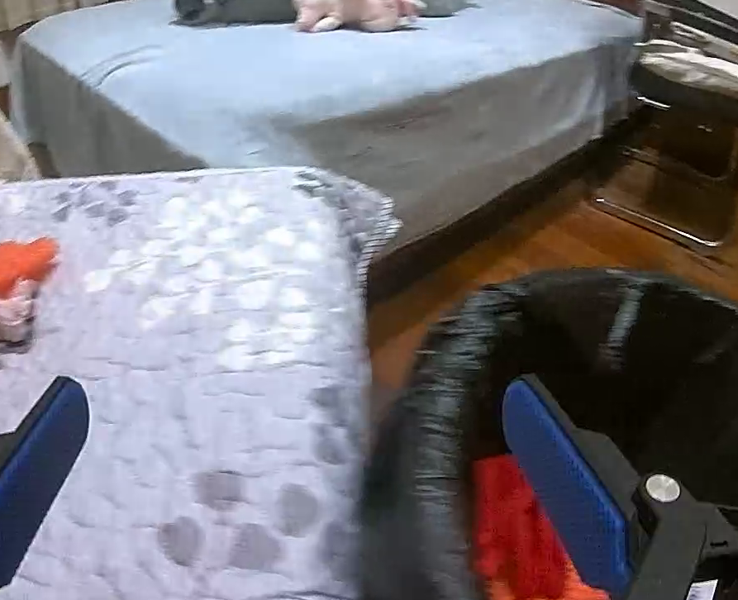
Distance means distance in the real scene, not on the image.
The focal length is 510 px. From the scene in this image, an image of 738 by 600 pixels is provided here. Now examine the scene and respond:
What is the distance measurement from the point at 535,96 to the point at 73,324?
1098mm

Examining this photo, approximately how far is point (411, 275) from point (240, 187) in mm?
728

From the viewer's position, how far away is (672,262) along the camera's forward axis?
119.9 centimetres

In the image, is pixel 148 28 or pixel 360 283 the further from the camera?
pixel 148 28

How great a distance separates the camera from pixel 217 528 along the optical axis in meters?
0.205

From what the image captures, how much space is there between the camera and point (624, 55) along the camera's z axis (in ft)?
4.603

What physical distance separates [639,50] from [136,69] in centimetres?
124.6

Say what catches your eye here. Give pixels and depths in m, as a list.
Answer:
- black-lined bin (707, 363): 0.314 m
- wooden floor (501, 247): 1.217 m

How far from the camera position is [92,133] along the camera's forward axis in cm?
98.3

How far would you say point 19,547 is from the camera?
0.216 feet

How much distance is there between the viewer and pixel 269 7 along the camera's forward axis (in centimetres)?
122.0

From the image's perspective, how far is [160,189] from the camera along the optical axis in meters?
0.416

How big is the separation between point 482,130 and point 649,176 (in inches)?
37.67

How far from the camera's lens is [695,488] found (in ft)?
1.034

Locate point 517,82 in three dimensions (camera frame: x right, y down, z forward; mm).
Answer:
(341, -465, 1008)

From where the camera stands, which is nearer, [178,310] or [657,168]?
[178,310]

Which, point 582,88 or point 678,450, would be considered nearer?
point 678,450

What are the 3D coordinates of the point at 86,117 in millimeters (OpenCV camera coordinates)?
(-651, -416, 987)
